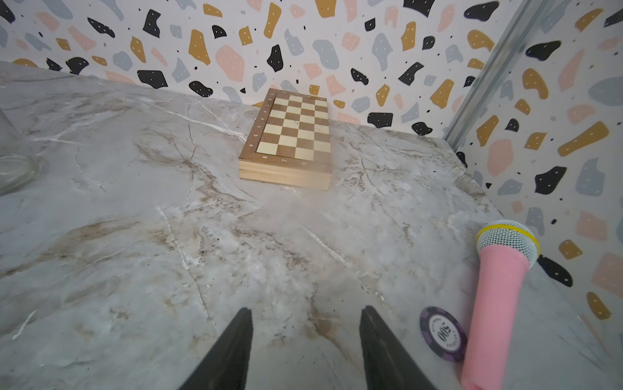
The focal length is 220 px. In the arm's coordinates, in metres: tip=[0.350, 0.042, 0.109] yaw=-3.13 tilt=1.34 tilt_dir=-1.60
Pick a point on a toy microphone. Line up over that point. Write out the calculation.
Toy microphone: pixel (509, 249)
Where the gripper would land: (288, 377)
Gap right in the picture: about 0.211 m
Gap up in the picture: about 0.095 m
Picture right, in the arm's axes = (cos(yaw), sin(yaw)) = (cos(-3.13), sin(-3.13)) = (-1.000, -0.012)
Picture up, in the arm's axes = (-sin(yaw), cos(yaw)) = (0.012, -1.000)
Move = gap right * picture right + gap up * picture up = 0.211 * (-1.000, -0.012) + 0.095 * (0.012, -1.000) = (-0.210, -0.098) m
Target = tip + move = (0.350, 0.042) + (-0.210, -0.098) = (0.140, -0.056) m
Distance to move = sqrt((-0.210)^2 + (-0.098)^2) = 0.232 m
Already lined up (within 0.02 m)? 0.232 >= 0.02, so no
